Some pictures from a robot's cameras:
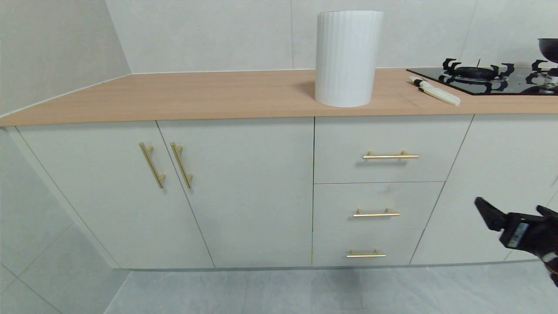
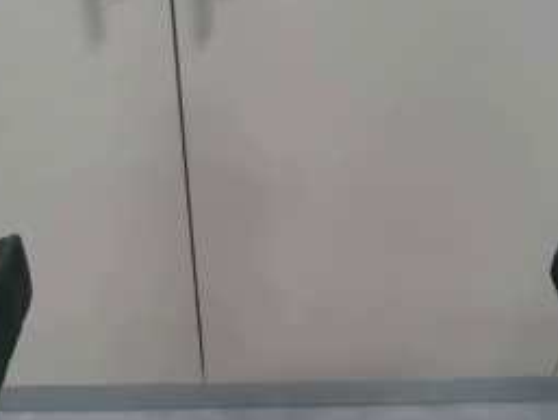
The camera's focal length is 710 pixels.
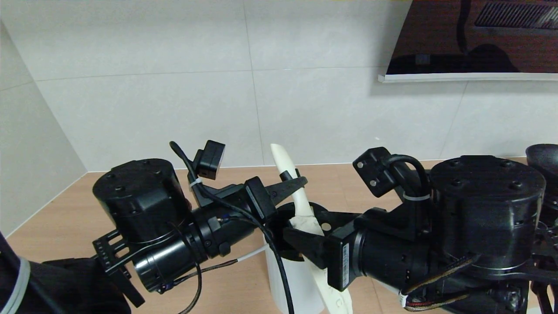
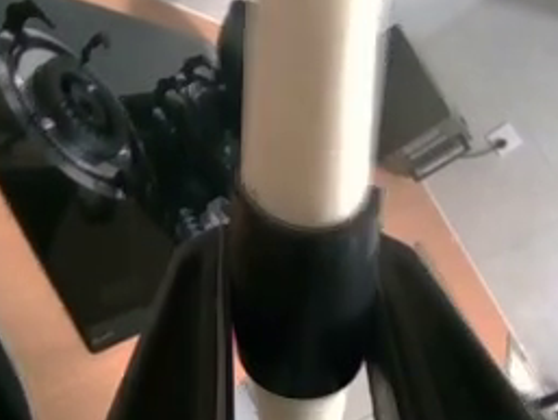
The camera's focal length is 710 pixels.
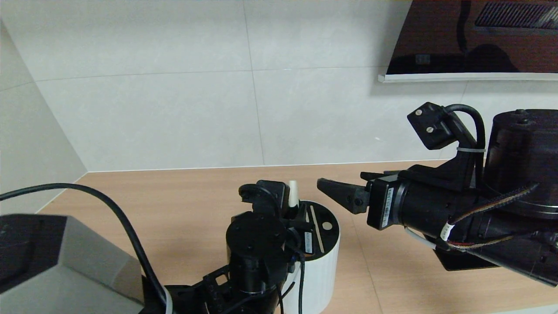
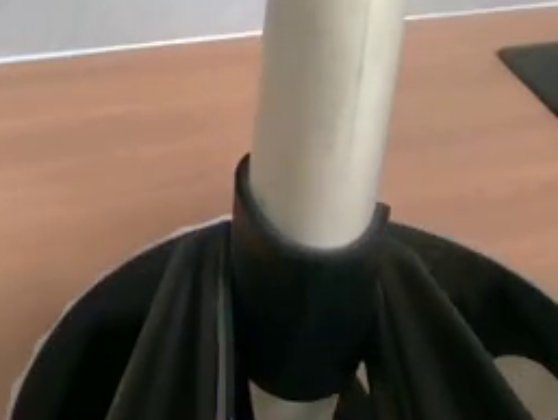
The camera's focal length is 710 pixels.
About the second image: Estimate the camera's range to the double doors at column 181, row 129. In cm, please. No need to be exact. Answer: 63 cm.
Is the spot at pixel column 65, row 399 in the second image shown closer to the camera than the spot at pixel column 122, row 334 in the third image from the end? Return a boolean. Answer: False
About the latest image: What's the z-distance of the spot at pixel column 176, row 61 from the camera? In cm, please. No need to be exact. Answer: 63 cm.
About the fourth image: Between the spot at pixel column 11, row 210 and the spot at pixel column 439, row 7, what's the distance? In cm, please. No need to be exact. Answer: 142 cm.
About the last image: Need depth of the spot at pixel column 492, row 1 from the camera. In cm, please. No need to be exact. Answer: 71 cm.
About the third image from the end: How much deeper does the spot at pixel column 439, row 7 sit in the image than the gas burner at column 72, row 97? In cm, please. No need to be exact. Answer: 111 cm.
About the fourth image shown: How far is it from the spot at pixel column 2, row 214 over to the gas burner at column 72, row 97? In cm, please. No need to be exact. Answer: 15 cm.
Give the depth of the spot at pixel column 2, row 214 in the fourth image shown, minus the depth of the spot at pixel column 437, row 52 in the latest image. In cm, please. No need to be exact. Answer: -8 cm.
